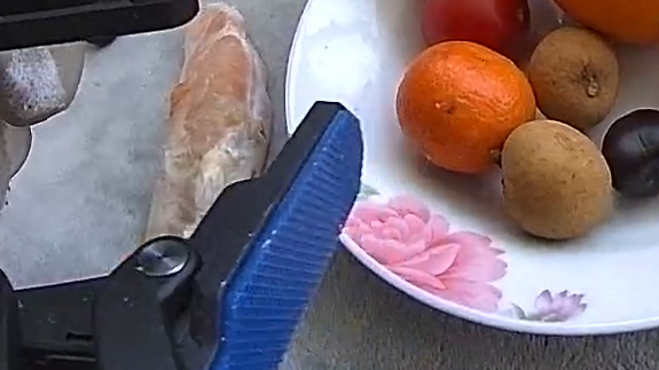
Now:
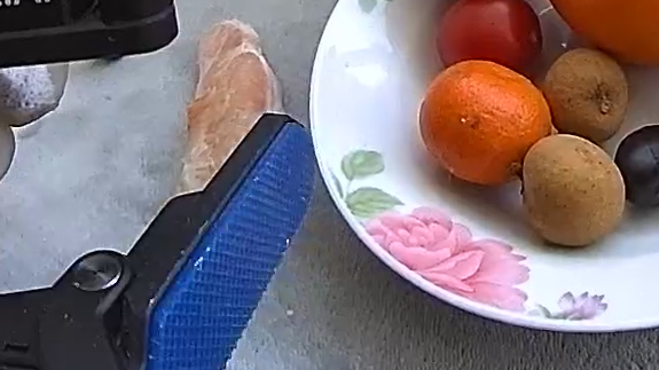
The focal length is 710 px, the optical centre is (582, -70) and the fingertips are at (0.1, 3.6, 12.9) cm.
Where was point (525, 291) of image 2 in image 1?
[500, 289]
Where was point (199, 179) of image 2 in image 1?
[181, 165]
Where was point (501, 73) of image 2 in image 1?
[481, 55]
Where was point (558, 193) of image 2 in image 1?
[537, 183]
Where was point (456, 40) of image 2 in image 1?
[439, 20]
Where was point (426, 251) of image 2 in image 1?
[400, 244]
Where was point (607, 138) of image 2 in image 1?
[595, 123]
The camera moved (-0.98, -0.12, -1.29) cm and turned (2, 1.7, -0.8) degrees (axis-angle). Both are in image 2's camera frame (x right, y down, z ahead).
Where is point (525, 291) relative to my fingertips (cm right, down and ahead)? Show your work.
Match in image 1: (500, 289)
Lens distortion: large, but it mostly cancels out here
With the camera's turn undone = (500, 289) rotated by (-2, -1.7, 0.8) degrees = (472, 321)
Shift in x = 472 − 525 = -53 px
Pixels from centre = 472 − 582 = -110 px
Depth = (focal length × move right − pixels from centre × move ahead) ÷ shift = (710 × (-0.98) − (-110) × (-1.29)) ÷ (-53) = (-695.8 − 141.9) ÷ (-53) = -837.7 ÷ (-53) = 15.8 cm
Right of the camera ≈ -1.4 cm
Down from the camera ≈ 8.9 cm
From the fingertips = (right, down, depth) − fingertips = (-1.4, 8.9, 15.8) − (0.1, 3.6, 12.9) = (-1.5, 5.3, 2.9) cm
Between the fingers? no
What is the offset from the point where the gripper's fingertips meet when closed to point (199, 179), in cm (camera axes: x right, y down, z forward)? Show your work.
Match in image 1: (181, 165)
Lens distortion: too large to triangulate
Depth ≈ 18.7 cm
Right of the camera ≈ -11.9 cm
Down from the camera ≈ 7.7 cm
From the fingertips = (right, down, depth) − fingertips = (-11.9, 7.7, 18.7) − (0.1, 3.6, 12.9) = (-12.0, 4.1, 5.8) cm
Between the fingers? no
